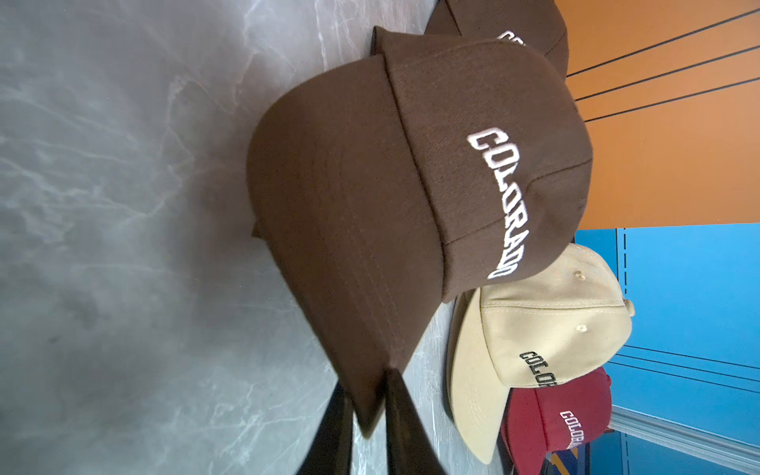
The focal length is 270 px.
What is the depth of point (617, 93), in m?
0.40
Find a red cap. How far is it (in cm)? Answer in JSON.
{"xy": [555, 418], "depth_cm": 37.3}
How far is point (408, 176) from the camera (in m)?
0.12
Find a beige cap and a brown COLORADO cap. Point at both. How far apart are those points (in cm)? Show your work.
Beige cap: at (544, 327), depth ≈ 25.7 cm
Brown COLORADO cap: at (420, 159), depth ≈ 12.3 cm
Offset across the image ≈ 18.7 cm
Depth offset = 25.7 - 12.3 = 13.4 cm
Distance = √(offset across the image² + depth offset²) = √(18.7² + 13.4²) = 23.0 cm
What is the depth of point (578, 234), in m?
0.54
